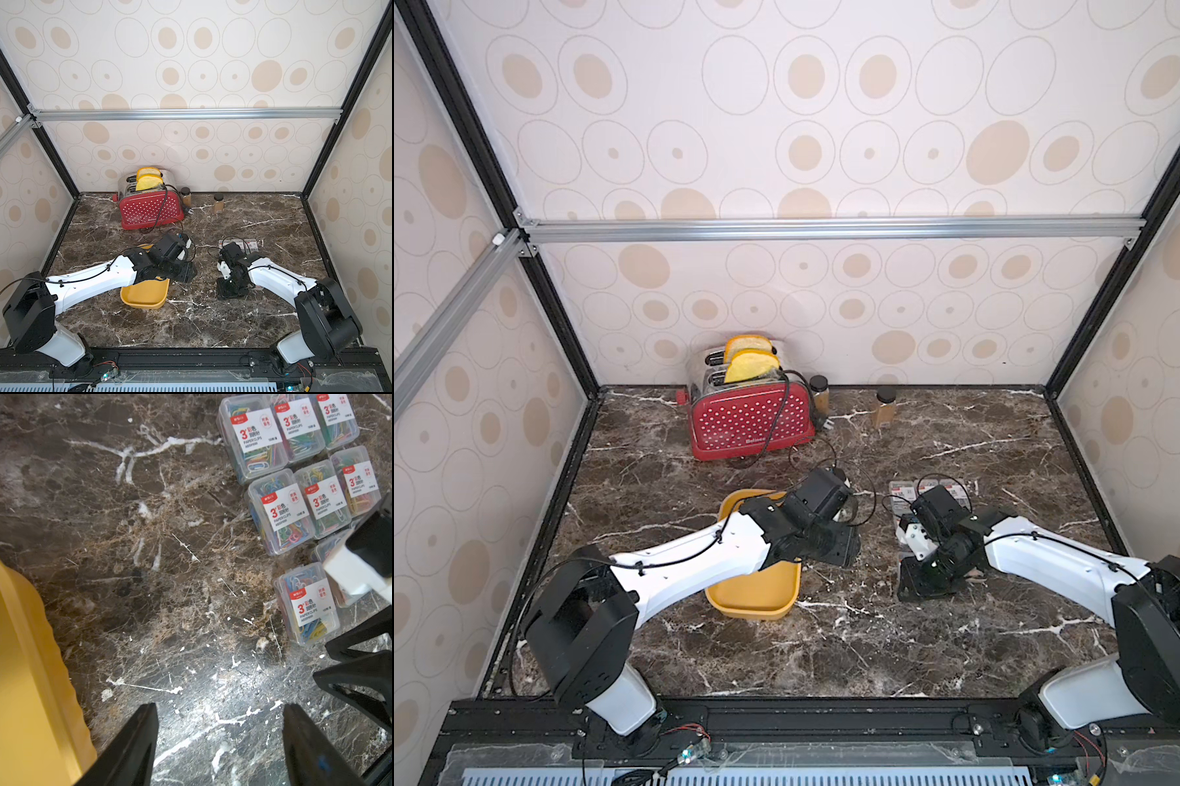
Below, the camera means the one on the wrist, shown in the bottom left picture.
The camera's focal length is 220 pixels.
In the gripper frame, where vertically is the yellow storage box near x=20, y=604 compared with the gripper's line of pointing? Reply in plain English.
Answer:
It's 3.2 centimetres up.
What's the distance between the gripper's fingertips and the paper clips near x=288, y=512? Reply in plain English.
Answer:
18.2 centimetres in a straight line.
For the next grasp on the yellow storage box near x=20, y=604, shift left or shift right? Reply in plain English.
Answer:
Should be left.
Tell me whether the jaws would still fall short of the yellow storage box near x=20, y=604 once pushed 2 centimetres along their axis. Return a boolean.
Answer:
true
